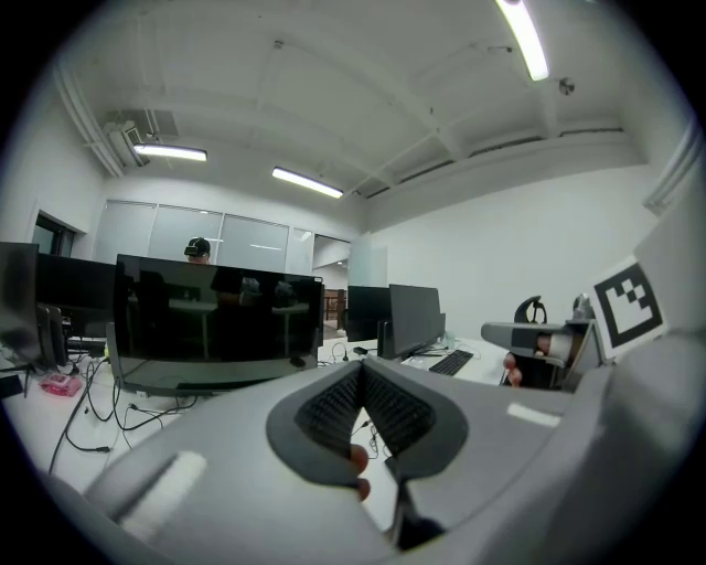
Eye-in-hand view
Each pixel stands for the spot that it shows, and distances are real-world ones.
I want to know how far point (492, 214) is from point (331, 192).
95.6 inches

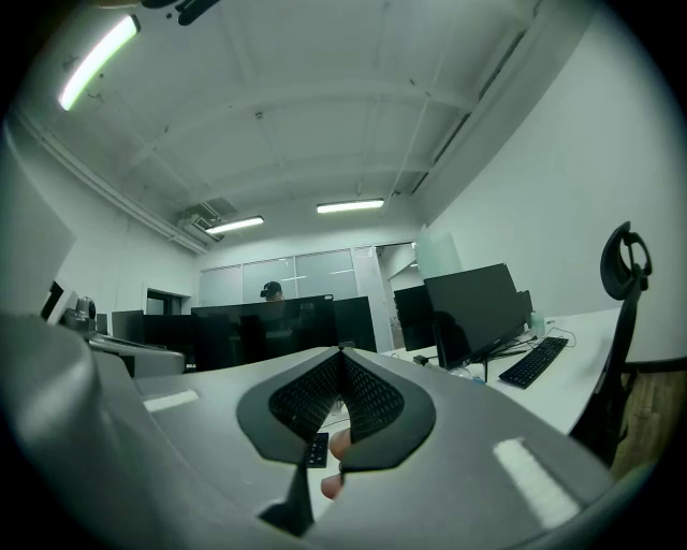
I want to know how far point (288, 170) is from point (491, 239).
129.5 inches

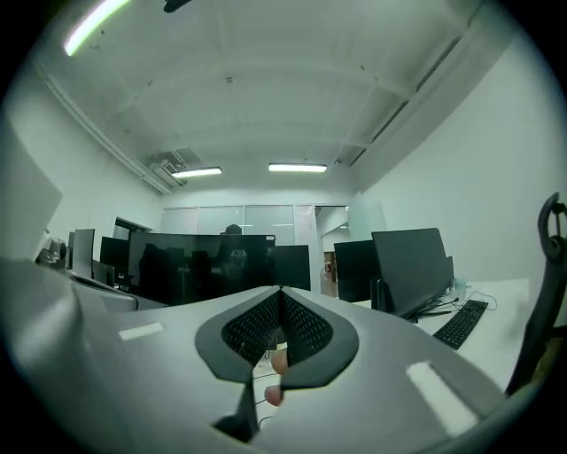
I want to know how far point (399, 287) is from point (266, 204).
115.7 inches

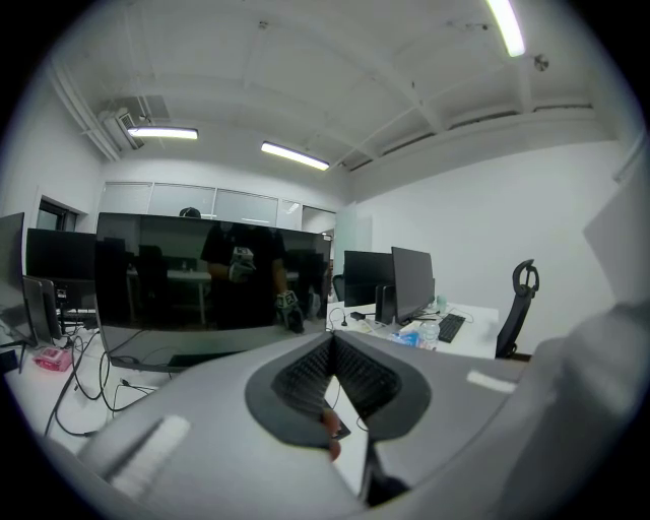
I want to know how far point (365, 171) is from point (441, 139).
71.8 inches

